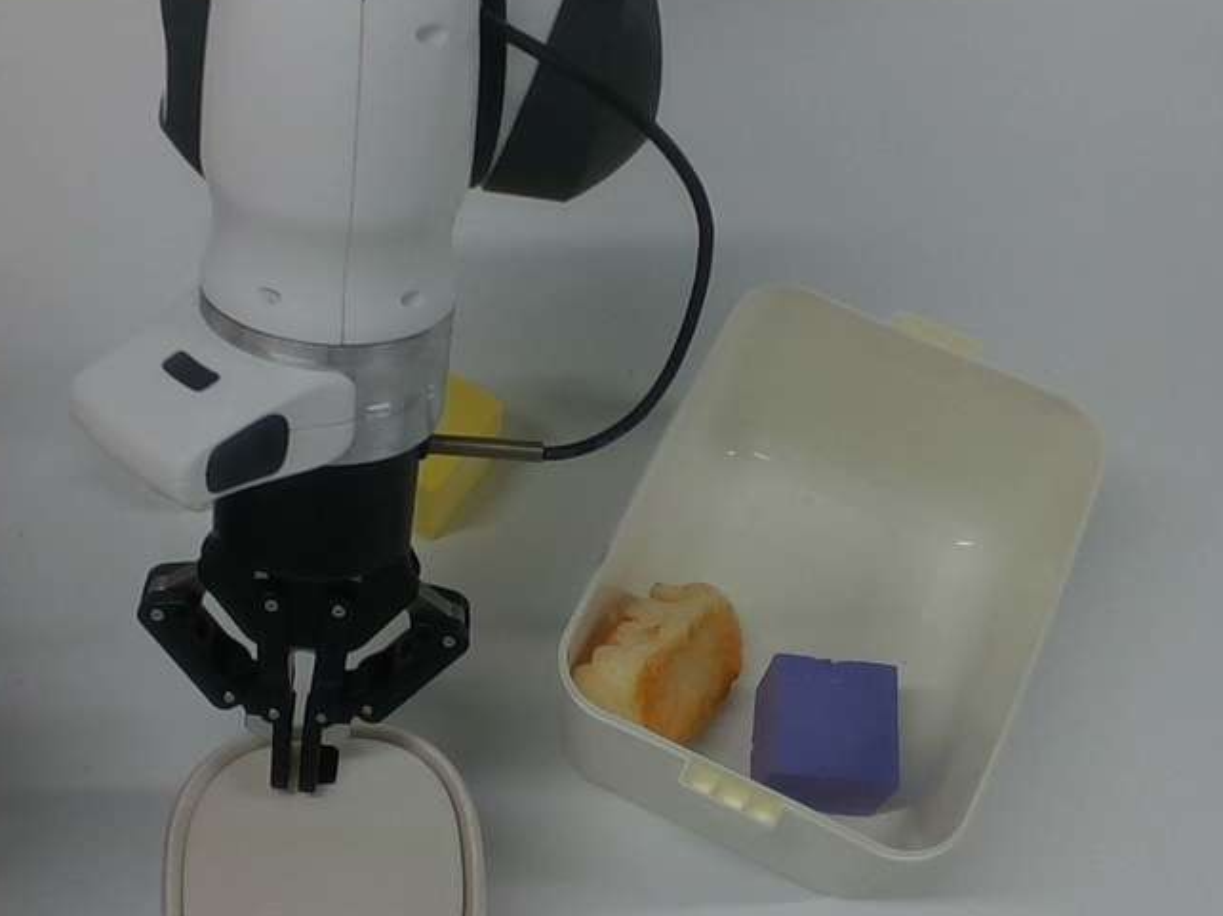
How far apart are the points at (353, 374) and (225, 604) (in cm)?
13.6
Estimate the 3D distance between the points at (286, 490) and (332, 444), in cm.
3.4
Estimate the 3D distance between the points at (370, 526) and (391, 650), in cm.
9.5
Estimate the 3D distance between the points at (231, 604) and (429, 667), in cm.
8.1
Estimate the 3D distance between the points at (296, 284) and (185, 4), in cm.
10.8
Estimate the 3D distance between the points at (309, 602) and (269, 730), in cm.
7.3
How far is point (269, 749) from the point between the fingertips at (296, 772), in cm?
2.3
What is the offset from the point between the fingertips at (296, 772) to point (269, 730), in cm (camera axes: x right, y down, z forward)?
-0.9, -2.0, -2.2
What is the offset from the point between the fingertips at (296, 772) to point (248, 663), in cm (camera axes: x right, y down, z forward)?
-1.6, -4.8, -2.8
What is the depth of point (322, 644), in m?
0.649
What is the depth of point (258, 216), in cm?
52.6
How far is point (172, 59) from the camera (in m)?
0.566
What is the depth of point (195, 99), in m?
0.564
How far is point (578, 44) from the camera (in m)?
0.589
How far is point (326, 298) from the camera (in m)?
0.537
